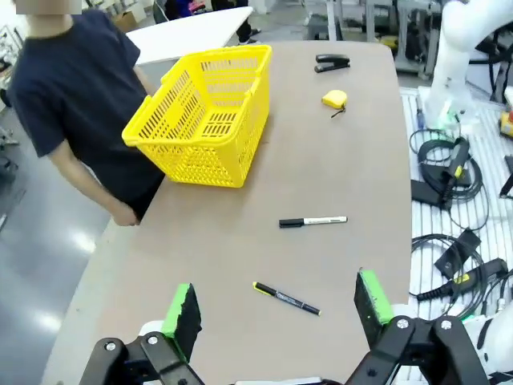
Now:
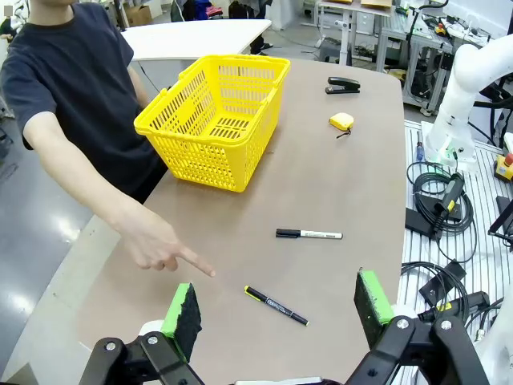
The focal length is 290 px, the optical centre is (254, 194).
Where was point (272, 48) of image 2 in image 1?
[261, 33]
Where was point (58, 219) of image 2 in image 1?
[74, 234]
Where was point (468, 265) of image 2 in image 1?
[482, 231]
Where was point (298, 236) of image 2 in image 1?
[302, 224]
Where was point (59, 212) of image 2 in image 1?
[75, 226]
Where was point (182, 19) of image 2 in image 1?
[166, 19]
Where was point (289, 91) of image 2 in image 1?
[278, 76]
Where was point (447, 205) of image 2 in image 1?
[454, 172]
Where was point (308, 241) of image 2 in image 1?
[312, 228]
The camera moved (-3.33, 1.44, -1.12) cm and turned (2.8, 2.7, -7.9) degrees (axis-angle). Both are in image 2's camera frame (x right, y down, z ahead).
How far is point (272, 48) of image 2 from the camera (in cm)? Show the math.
In image 1: (261, 33)
Lens distortion: too large to triangulate
Depth by eye ≈ 329.5 cm
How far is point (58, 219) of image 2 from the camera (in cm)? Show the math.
In image 1: (74, 234)
Lens distortion: too large to triangulate
Depth by eye ≈ 184.3 cm
